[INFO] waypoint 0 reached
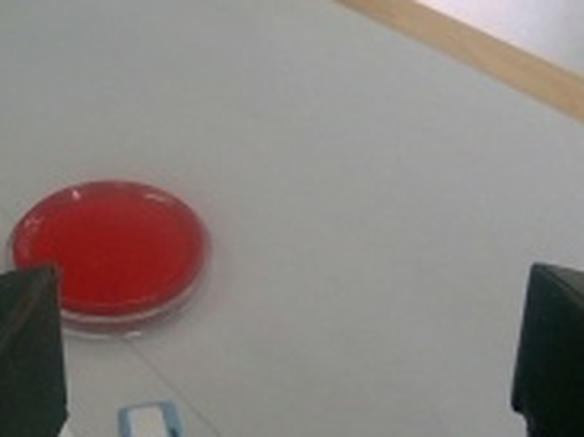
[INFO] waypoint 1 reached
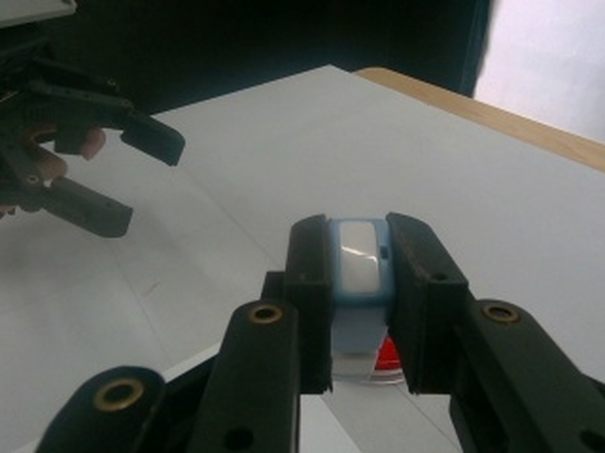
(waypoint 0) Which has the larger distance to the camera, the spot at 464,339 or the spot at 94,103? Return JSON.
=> {"result": "spot at 94,103"}
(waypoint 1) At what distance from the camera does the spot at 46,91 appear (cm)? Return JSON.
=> {"result_cm": 24.6}
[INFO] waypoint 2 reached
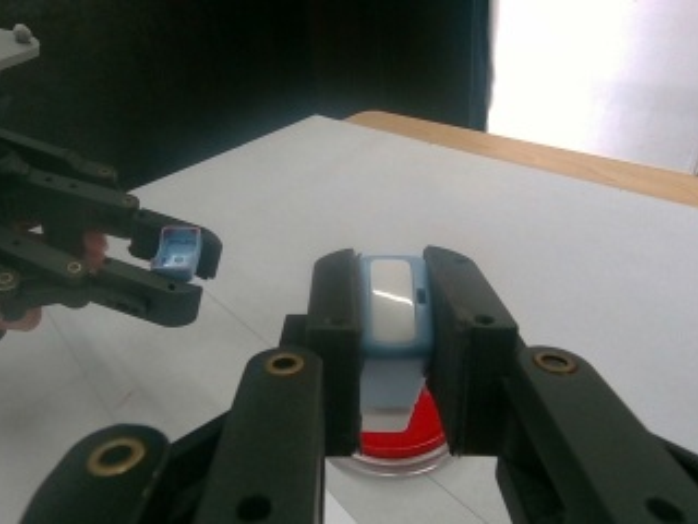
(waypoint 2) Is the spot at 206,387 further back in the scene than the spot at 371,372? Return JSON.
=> {"result": true}
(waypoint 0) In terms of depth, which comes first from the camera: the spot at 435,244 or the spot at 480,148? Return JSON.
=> {"result": "spot at 435,244"}
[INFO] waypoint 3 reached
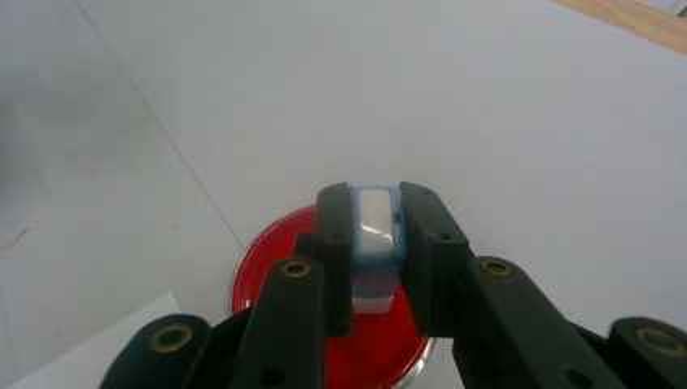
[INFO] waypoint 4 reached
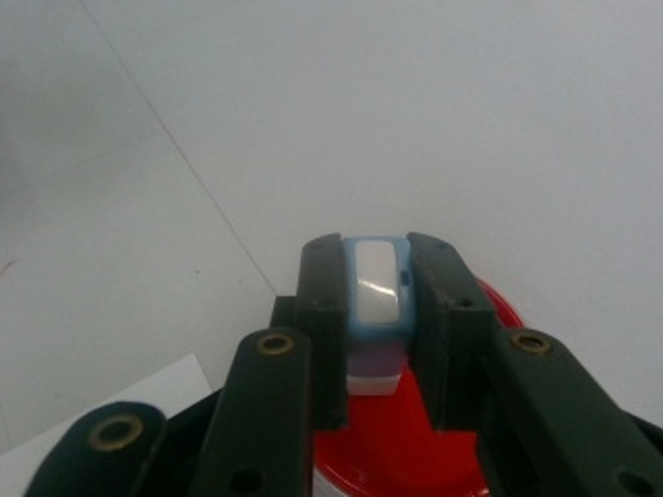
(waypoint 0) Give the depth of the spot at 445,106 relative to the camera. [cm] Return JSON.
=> {"result_cm": 41.5}
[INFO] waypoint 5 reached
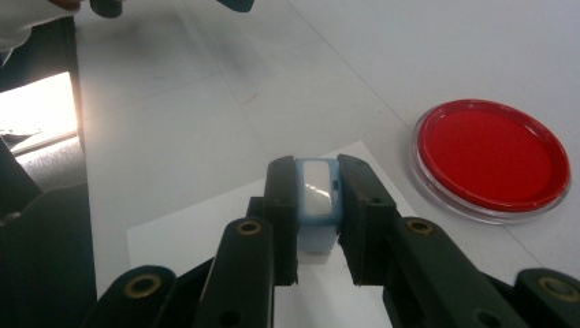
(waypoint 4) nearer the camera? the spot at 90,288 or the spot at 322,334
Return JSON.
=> {"result": "spot at 322,334"}
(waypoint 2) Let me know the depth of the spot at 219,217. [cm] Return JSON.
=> {"result_cm": 43.6}
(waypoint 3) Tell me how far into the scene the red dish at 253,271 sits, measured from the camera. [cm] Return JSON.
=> {"result_cm": 13.7}
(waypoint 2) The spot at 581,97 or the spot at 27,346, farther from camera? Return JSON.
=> {"result": "spot at 581,97"}
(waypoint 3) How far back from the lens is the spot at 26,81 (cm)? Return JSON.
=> {"result_cm": 23.1}
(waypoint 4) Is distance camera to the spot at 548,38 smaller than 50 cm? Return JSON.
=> {"result": true}
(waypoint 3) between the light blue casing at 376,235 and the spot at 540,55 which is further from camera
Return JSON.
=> {"result": "spot at 540,55"}
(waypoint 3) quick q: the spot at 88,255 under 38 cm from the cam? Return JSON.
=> {"result": true}
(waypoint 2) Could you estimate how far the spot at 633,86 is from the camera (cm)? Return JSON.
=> {"result_cm": 142.7}
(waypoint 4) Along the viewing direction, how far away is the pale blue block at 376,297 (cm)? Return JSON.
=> {"result_cm": 8.9}
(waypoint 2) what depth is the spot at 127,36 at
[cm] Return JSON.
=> {"result_cm": 106.8}
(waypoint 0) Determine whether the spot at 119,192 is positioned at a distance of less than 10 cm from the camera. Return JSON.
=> {"result": false}
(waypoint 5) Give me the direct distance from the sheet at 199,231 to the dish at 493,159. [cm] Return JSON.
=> {"result_cm": 16.7}
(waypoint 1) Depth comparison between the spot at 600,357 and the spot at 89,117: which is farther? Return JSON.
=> {"result": "spot at 89,117"}
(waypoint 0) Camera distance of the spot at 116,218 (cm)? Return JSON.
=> {"result_cm": 28.5}
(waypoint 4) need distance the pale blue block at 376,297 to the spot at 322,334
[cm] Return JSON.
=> {"result_cm": 1.8}
